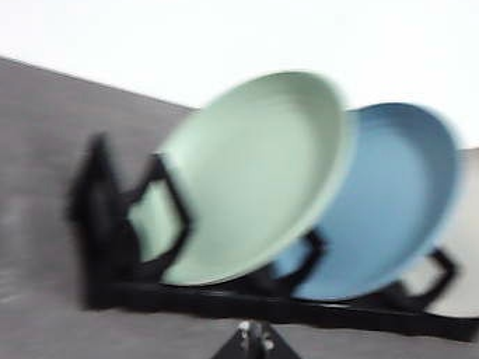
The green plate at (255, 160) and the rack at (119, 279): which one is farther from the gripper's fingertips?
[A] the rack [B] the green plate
[B] the green plate
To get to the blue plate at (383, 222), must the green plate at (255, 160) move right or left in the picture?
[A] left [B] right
[B] right
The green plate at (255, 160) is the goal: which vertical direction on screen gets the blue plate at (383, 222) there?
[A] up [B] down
[A] up
